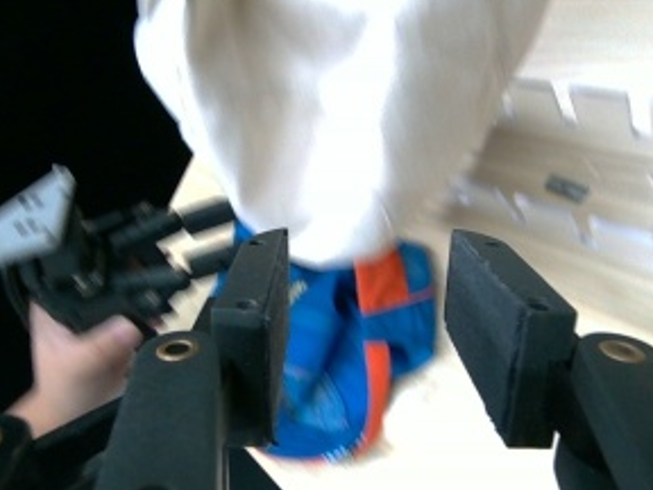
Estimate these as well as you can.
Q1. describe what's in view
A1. A blurry wrist-cam view of black gripper jaws with a white cloth-like item and a blue and orange item between them, a hand by another black mechanism on the left, and a pale slotted structure on the right.

Q2. Using depth, how far is the spot at pixel (615,291) from the spot at pixel (196,482)?
A2. 28.8 centimetres

Q3. how far between the spot at pixel (429,345) and the spot at pixel (318,212)
A3. 16.5 centimetres

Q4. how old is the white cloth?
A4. Can't tell the cloth's age from a photo.

Q5. Estimate how far the point @ (345,103) lies from the spot at pixel (527,302) in the physical scene.
A5. 12.9 centimetres

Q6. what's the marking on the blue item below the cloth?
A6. orange-red stripes

